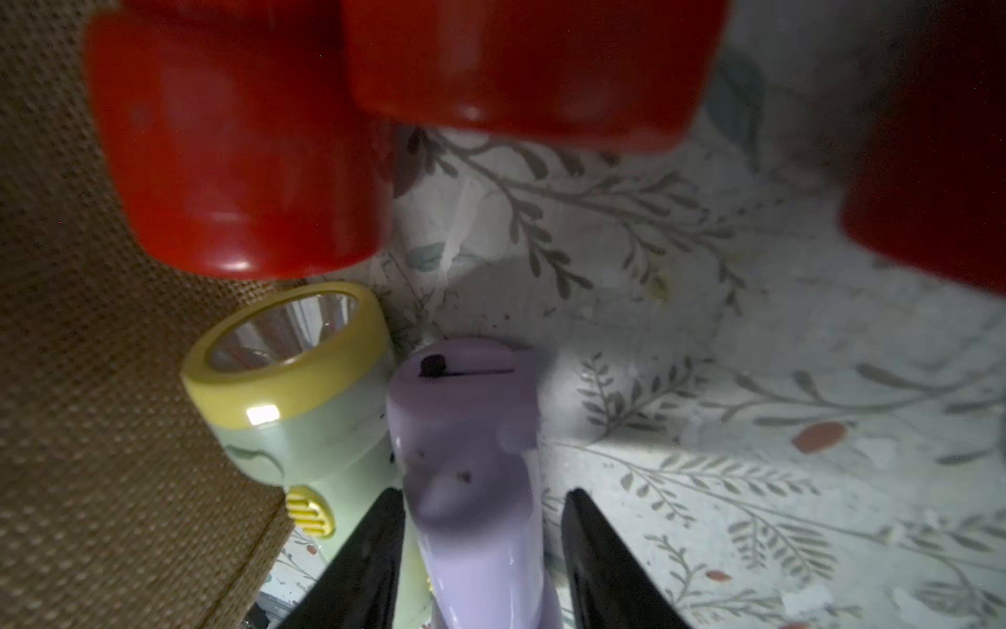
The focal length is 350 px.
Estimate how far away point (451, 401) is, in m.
0.08
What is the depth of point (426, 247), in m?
0.09
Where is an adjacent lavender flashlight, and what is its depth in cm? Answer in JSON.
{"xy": [462, 400], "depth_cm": 7.7}
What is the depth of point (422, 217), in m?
0.09
